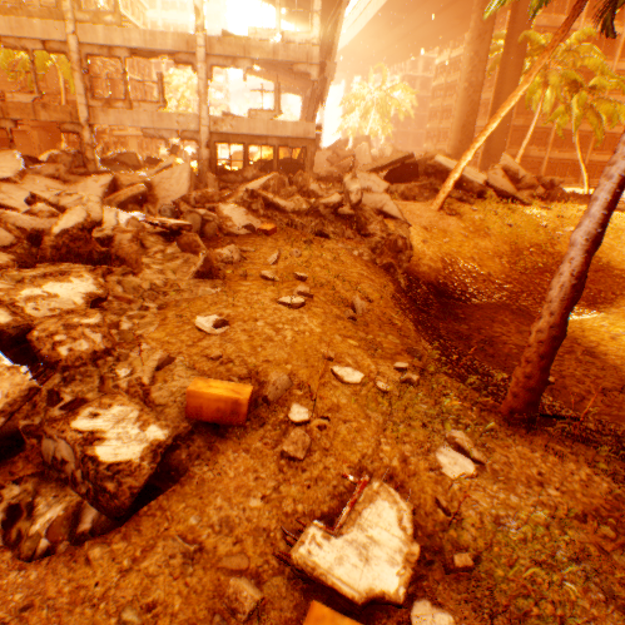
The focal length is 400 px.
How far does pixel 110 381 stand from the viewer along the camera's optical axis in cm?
554

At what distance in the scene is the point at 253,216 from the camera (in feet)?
41.1

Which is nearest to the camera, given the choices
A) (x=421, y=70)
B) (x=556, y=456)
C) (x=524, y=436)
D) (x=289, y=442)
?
(x=289, y=442)

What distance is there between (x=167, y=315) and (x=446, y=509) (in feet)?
17.9

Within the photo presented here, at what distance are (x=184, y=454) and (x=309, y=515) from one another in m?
1.54

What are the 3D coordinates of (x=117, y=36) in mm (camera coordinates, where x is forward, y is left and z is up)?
(16484, 7936, 11215)

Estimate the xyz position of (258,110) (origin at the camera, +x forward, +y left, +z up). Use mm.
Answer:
(18156, 2419, 9119)

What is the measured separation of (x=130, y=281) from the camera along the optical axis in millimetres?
7724

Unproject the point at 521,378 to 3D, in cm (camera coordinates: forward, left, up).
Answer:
(602, -319, -101)

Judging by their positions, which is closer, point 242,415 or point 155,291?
point 242,415

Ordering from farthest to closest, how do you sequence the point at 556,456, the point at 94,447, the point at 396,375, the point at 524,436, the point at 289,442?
the point at 396,375 > the point at 524,436 > the point at 556,456 > the point at 289,442 > the point at 94,447

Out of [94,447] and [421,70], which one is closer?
[94,447]

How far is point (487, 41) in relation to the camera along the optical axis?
1142 inches

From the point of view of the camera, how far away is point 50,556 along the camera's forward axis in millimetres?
3594

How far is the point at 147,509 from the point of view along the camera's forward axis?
3.99 metres

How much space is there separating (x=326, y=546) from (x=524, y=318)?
1270cm

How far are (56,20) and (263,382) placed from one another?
62.3ft

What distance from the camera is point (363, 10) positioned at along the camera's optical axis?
45.5 meters

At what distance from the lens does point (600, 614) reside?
331 cm

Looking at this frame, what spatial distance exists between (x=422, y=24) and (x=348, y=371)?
52610 millimetres

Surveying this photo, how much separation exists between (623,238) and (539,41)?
19.1 meters

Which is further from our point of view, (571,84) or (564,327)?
(571,84)

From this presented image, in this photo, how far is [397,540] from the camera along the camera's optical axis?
355 cm
